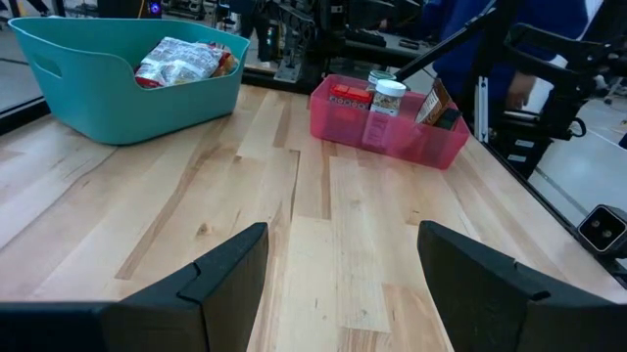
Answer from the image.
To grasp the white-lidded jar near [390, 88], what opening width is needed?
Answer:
around 0.038 m
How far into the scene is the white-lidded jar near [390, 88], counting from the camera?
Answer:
around 0.469 m
